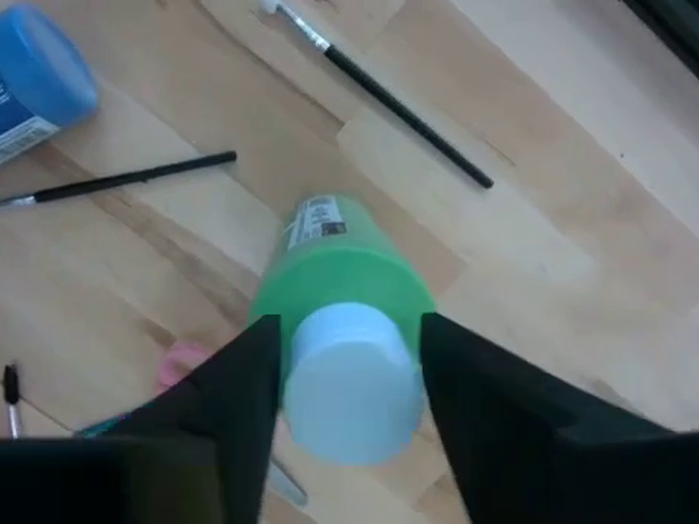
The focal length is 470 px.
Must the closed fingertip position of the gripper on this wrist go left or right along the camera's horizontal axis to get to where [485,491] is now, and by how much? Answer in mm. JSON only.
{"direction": "right", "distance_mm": 20}

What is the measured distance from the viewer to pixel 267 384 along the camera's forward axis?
0.268 feet

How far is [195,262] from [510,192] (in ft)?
0.553

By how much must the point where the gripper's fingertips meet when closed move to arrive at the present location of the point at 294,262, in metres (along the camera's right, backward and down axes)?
(-0.015, -0.003, -0.018)

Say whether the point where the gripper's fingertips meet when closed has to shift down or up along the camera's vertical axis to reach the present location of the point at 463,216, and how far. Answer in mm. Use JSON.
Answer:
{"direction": "up", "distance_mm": 42}

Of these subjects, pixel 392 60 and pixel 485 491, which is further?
pixel 392 60

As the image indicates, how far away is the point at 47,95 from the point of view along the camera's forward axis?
185 mm

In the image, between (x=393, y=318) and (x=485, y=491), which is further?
(x=393, y=318)

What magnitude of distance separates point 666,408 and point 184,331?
0.279 meters

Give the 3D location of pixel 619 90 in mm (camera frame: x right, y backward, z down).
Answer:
(134, -245, -85)

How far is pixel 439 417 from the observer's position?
0.324ft

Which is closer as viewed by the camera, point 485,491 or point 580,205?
point 485,491

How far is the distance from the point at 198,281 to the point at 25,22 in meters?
0.137

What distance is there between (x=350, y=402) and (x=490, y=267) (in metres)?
0.186

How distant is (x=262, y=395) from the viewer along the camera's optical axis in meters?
0.078

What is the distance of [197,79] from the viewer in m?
0.227

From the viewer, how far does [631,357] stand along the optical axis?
0.915 feet

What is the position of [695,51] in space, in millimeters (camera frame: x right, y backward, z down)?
(164, -237, -100)

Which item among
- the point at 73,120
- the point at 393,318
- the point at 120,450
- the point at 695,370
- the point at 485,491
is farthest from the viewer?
the point at 695,370

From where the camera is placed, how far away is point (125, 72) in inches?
8.81

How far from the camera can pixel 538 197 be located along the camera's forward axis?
254 mm

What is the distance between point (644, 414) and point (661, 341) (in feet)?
0.148

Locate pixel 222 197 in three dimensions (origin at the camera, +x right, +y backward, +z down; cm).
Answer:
(-6.6, -24.1, -3.3)

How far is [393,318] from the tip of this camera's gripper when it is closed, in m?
0.009

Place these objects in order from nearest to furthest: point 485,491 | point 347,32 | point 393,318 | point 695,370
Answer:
point 485,491 < point 393,318 < point 347,32 < point 695,370

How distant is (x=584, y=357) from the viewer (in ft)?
0.909

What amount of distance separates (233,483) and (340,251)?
60 millimetres
